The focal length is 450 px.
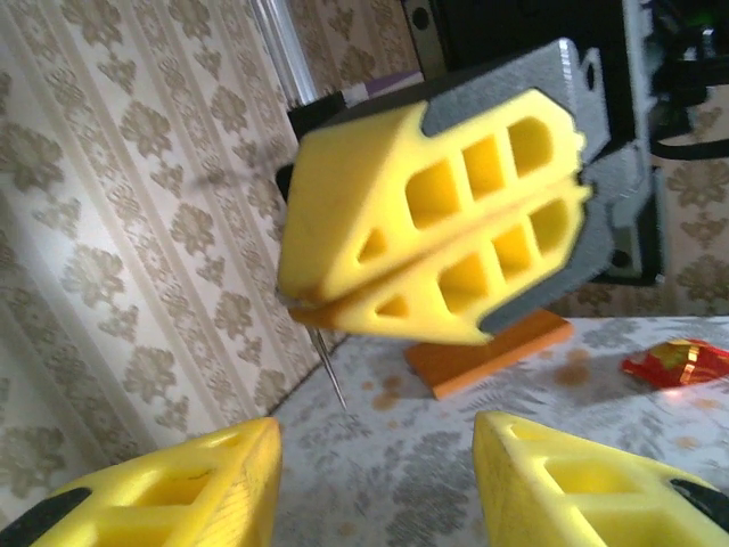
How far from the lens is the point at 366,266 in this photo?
0.255 feet

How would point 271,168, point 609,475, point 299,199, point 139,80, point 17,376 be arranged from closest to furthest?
point 609,475 → point 299,199 → point 17,376 → point 139,80 → point 271,168

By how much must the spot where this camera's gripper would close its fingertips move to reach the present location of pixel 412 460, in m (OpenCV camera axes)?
(0.047, 0.171, 0.394)

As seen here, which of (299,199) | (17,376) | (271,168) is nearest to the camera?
(299,199)

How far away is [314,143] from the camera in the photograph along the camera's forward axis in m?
0.092

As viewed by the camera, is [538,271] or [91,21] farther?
[91,21]

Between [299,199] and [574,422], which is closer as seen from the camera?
[299,199]

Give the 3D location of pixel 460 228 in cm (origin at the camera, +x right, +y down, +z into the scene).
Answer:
(1.7, -0.9, 8.3)

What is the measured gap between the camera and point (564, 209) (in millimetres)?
93

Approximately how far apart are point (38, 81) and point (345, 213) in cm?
56.3

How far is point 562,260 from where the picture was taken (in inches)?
3.80

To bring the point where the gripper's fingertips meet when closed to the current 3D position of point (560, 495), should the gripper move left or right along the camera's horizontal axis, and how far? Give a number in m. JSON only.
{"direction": "right", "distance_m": 0.025}

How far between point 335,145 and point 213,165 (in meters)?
0.610

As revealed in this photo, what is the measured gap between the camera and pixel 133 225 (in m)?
0.543

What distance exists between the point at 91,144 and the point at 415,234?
56.1 centimetres

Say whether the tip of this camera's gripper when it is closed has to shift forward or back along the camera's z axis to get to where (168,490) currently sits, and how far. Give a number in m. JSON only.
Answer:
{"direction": "back", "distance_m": 0.021}

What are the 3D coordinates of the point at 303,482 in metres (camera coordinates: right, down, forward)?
(-0.075, 0.242, 0.512)

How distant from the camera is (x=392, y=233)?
0.078m

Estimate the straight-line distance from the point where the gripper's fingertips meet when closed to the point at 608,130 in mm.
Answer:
87

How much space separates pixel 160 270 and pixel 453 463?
1.388 ft

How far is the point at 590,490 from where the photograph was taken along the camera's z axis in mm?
73

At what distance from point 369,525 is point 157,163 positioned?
49.7 cm

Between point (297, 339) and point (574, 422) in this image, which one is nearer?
point (574, 422)

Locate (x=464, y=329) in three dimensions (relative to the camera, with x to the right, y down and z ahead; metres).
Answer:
(0.019, 0.011, 0.090)

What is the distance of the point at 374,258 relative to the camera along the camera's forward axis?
0.079 m

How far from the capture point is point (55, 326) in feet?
1.535

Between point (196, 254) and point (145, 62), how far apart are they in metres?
0.256
